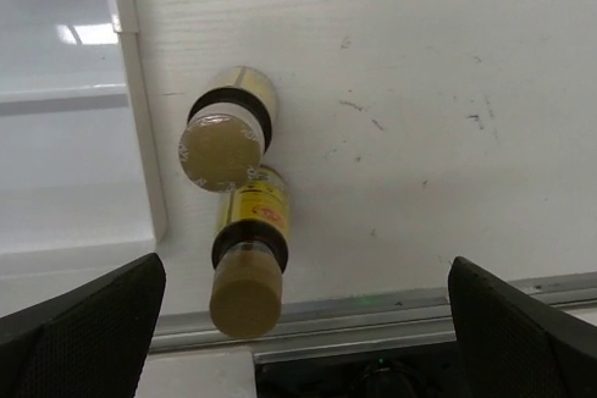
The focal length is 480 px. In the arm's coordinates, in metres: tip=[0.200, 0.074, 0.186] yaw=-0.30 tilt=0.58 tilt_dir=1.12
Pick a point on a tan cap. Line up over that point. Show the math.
Tan cap: pixel (244, 307)
Where the gripper would land: (289, 154)
Offset right in the image ≈ -0.021 m
Offset up in the image ≈ -0.029 m
Image right, in the arm's axes = (cos(yaw), sin(yaw)) = (cos(-0.30), sin(-0.30)) = (0.955, -0.296)
Image up, in the arm's axes = (-sin(yaw), cos(yaw)) = (0.296, 0.955)
Move = offset right × image right + offset up × image up = -0.021 × (0.955, -0.296) + (-0.029) × (0.296, 0.955) = (-0.029, -0.021) m
Goal = tip + move = (0.200, 0.074) + (-0.029, -0.021) = (0.171, 0.053) m
Distance to move = √((-0.029)² + (-0.021)²) = 0.036 m
Lined up before moving (within 0.02 m)? 0.036 ≥ 0.02, so no
